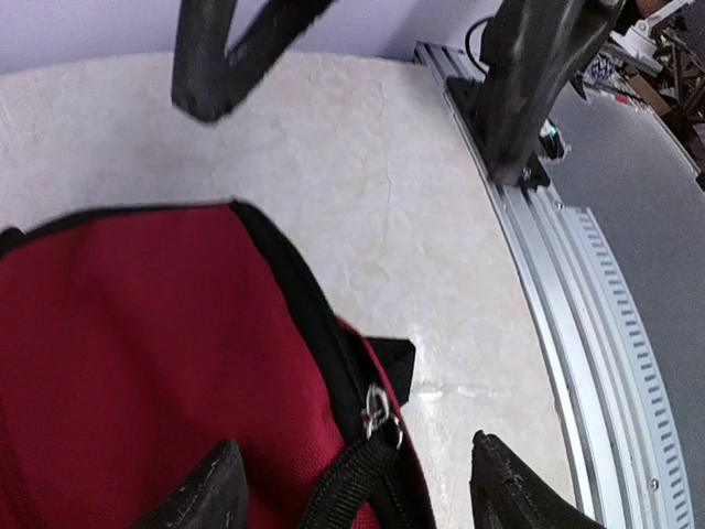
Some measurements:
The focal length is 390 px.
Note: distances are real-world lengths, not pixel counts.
Compute the norm of the vector from the spot at (205,472) to the spot at (328,408).
Answer: about 33 mm
How far is the spot at (644,380) from where the picture was taken?
Answer: about 260 mm
Is the spot at (539,459) more remote from the camera than the spot at (266,466)? (Y/N)
Answer: Y
Is the distance from the camera to the spot at (205,472) smaller than the distance from the camera to the spot at (67,164)? (Y/N)
Answer: Y
